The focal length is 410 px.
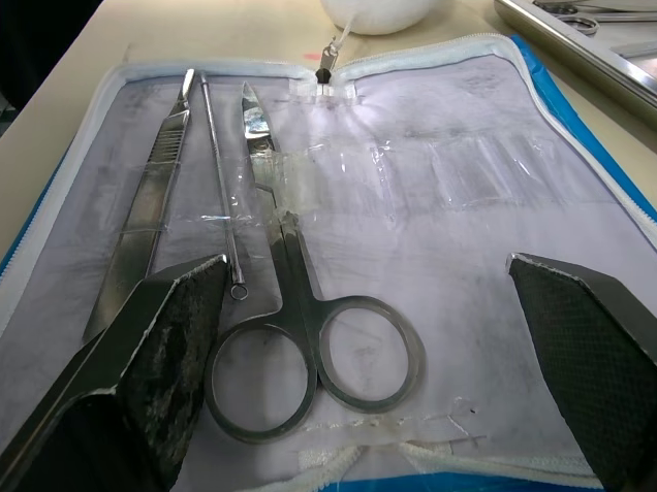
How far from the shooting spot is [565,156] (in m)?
0.130

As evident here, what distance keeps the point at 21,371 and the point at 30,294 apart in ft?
0.064

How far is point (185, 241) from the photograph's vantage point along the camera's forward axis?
0.363 feet

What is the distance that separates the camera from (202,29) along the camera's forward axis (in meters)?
0.208

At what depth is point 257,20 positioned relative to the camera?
214 millimetres

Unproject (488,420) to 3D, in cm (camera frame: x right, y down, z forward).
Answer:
(3.3, 3.6, 8.3)

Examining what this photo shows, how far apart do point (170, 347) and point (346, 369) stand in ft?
0.129

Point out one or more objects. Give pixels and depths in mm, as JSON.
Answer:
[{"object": "scissors", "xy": [299, 340], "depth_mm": 94}, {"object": "blue surgical instrument pack", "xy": [535, 70], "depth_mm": 169}]

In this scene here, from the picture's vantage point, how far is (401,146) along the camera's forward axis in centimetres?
13.2

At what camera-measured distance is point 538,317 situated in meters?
0.094

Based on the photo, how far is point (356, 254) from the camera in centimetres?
10.8

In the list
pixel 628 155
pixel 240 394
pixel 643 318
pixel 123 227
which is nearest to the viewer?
pixel 643 318

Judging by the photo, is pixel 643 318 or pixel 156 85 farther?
pixel 156 85

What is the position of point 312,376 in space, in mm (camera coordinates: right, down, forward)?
(-4, 29, 89)

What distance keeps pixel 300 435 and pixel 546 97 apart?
15.1 centimetres

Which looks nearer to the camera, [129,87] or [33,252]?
[33,252]

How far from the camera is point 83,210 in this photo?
11.5cm
